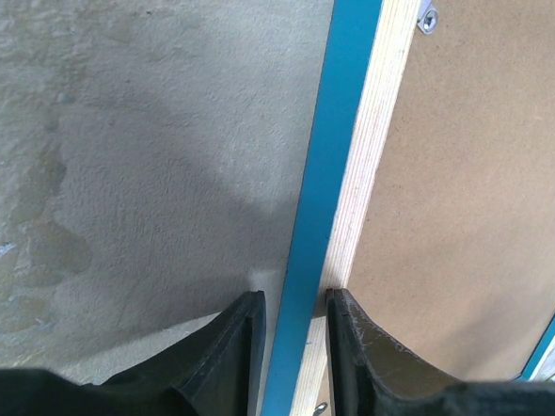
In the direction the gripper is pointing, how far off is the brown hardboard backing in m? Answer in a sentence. For the fingertips to be even with the brown hardboard backing, the arm must advance 0.089 meters.
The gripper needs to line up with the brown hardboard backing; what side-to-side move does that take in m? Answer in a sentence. Relative to the jaws, the side-to-side position of the brown hardboard backing is 0.110 meters right.
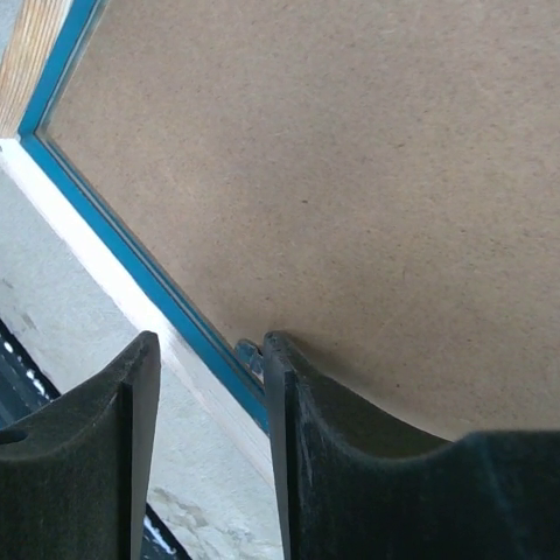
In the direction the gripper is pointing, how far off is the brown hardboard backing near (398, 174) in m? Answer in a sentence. For the fingertips to be even with the brown hardboard backing near (398, 174), the arm must advance 0.012 meters.
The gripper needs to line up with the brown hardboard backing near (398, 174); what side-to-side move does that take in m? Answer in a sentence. Relative to the jaws, the side-to-side position of the brown hardboard backing near (398, 174) is 0.043 meters right.
